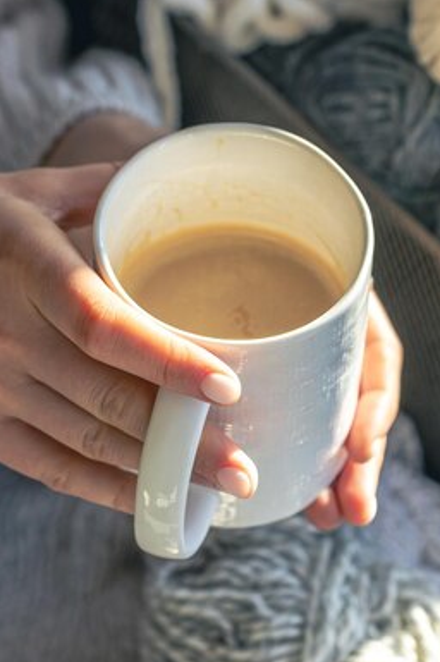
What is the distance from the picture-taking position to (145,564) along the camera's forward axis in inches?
30.8

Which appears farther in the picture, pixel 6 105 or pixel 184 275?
pixel 6 105

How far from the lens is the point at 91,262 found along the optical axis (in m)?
0.52

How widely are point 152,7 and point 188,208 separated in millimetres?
338

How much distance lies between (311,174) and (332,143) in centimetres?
26

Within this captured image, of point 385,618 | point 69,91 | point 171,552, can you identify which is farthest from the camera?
point 69,91

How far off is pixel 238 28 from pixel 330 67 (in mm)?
69

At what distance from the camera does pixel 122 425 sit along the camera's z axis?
49 centimetres

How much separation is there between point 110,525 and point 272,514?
279mm

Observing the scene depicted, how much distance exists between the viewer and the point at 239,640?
67 centimetres

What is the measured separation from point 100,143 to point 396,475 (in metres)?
0.27

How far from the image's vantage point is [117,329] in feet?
1.52

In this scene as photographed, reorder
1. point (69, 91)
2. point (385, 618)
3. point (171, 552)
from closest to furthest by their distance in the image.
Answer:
point (171, 552) → point (385, 618) → point (69, 91)

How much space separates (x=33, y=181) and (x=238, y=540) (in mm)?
229

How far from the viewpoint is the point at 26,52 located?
0.85m

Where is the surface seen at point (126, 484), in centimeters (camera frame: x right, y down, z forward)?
(-4, 6, 55)

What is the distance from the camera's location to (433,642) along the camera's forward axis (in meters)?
0.68

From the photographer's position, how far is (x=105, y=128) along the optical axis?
0.77 m

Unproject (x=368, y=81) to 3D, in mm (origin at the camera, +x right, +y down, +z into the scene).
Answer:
(88, -147, 791)

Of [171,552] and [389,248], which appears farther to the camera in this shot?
[389,248]

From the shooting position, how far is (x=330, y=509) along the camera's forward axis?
62 centimetres

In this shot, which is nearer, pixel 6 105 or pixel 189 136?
pixel 189 136

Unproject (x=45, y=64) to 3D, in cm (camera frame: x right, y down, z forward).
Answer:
(-11, -17, 86)
